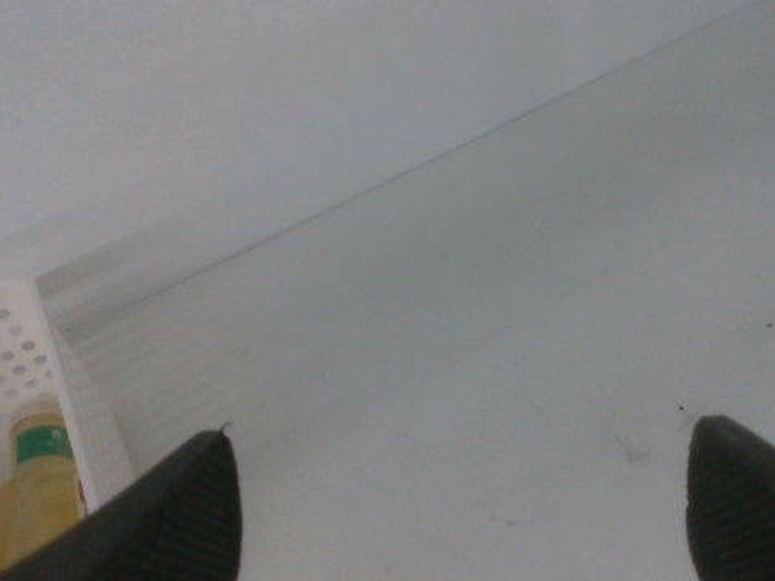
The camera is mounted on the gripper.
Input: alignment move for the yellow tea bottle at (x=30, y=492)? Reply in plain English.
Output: Move the gripper 10.1 inches to the left and 8.2 inches down.
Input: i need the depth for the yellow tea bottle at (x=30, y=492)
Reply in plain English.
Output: It's 18.0 inches away.
